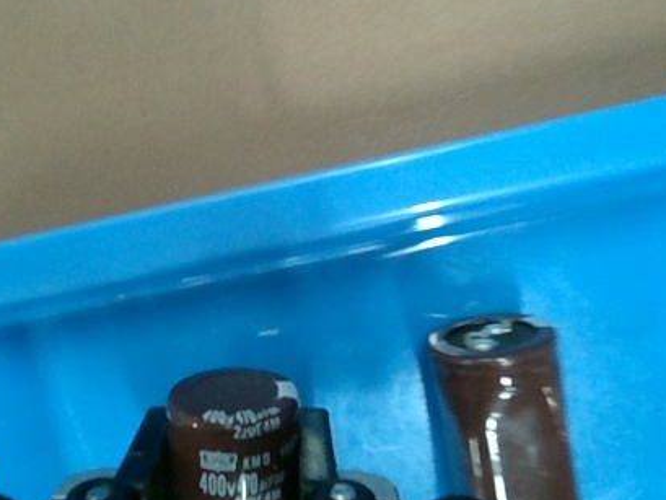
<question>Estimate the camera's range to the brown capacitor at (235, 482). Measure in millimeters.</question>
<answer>127 millimeters.</answer>
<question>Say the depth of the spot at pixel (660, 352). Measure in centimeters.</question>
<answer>17.0 centimeters.</answer>
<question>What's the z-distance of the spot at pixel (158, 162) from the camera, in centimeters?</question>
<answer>16.1 centimeters.</answer>
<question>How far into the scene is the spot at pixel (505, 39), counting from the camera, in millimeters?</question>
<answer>157 millimeters.</answer>
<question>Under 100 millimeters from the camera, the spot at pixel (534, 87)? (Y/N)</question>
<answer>N.</answer>
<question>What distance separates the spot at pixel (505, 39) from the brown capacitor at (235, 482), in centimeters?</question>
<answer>12.0 centimeters.</answer>
